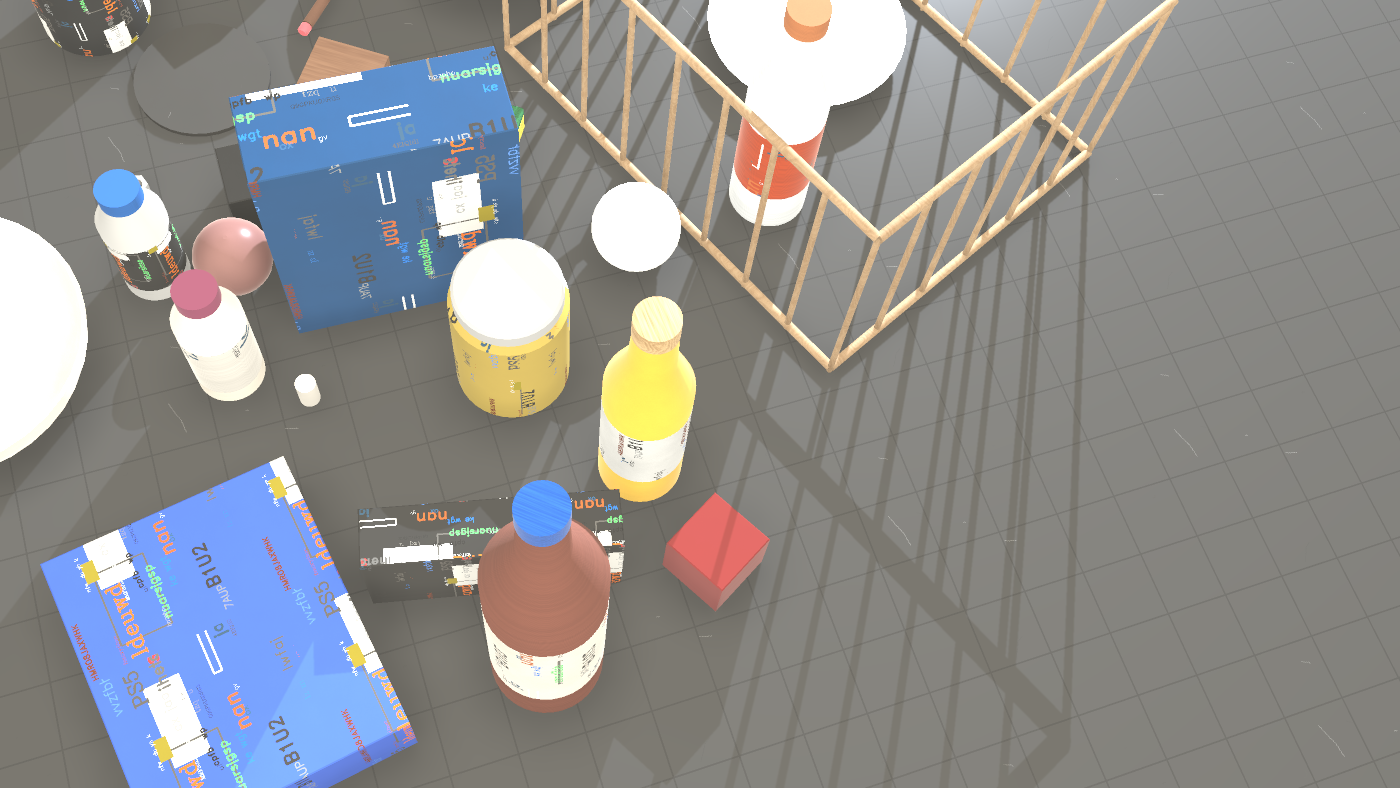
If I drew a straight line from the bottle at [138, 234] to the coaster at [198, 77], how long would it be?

0.206m

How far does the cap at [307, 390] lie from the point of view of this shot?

1.096m

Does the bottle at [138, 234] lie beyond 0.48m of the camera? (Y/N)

Y

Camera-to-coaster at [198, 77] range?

1.218m

